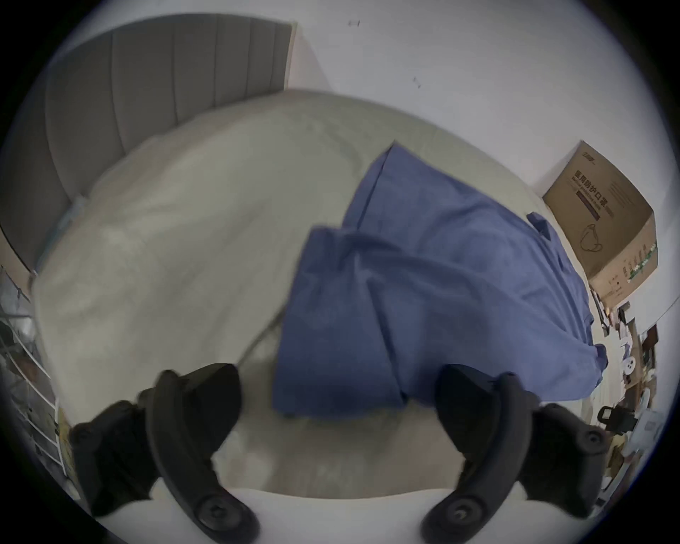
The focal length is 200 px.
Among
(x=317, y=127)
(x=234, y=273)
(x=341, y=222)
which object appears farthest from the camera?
(x=317, y=127)

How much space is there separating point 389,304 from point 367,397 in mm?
66

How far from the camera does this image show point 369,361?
113mm

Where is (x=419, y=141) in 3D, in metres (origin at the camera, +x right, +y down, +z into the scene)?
(0.202, -0.338, 0.420)

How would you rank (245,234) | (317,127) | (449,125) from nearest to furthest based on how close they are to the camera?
(245,234) → (317,127) → (449,125)

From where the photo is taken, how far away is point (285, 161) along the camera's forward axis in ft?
0.766

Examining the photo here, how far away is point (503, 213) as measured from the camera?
29.0 centimetres

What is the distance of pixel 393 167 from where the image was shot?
26.8 centimetres

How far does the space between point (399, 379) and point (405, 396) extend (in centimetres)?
1.3

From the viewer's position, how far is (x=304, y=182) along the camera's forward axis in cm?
21.1

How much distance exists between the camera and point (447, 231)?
21.2 cm

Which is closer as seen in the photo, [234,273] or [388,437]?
[388,437]

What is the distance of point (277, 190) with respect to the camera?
196mm

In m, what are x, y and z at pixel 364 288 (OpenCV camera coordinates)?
(0.017, 0.011, 0.143)

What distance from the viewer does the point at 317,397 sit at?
97 mm

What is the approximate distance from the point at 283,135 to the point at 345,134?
0.118 meters

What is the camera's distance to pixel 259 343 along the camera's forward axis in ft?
0.363

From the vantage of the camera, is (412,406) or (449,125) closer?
(412,406)

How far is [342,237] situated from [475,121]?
1020mm

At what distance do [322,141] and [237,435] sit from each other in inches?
14.86

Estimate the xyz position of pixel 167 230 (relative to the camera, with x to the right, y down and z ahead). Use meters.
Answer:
(-0.164, -0.041, 0.142)

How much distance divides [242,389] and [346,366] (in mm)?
62

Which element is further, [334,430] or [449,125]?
[449,125]
